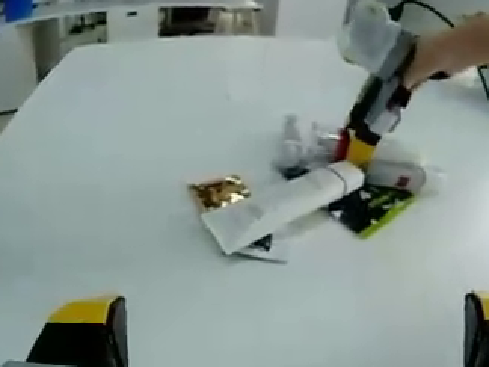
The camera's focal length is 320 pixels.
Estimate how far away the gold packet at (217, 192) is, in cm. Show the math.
Physical size ≈ 6.4 cm
Edges: (193, 199), (246, 185)
Apparent size = √((246 − 193)² + (199 − 185)²) = 55 px
Depth = focal length × physical size / apparent size = 320 × 6.4 / 55 = 37.2 cm
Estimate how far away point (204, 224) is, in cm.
31.4
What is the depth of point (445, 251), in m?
0.32
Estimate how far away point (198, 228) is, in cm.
30.7
